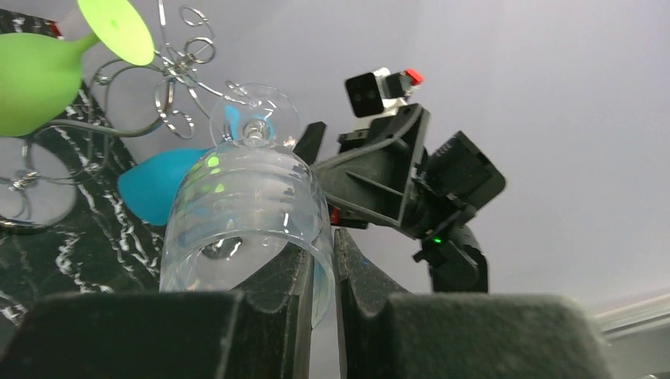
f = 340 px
Could you work out the distance between the spot at pixel (x=186, y=140) and the spot at pixel (x=547, y=98), in centimetres? Just the number.
67.3
Estimate how far the spot at pixel (x=327, y=178) lies from the spot at pixel (x=376, y=15) in the physical scene. Report lengths in centimetres. Just the number.
46.0
In terms of depth, which comes first from the camera: the spot at pixel (x=58, y=62) or the spot at pixel (x=50, y=24)?
spot at pixel (x=58, y=62)
Ranking the spot at pixel (x=501, y=212) and the spot at pixel (x=327, y=178) by distance from the camera, which comes out farther?
spot at pixel (x=501, y=212)
Of the spot at pixel (x=186, y=140) and the spot at pixel (x=376, y=15), which is a longer way from the camera?
spot at pixel (x=186, y=140)
what depth is the spot at pixel (x=547, y=98) at
Report lengths in centimetres. Just the number.
54.6
I'd like to know the distance between the spot at pixel (x=501, y=212) and the spot at pixel (x=58, y=62). Report lengths in centimetres. Just the number.
66.4
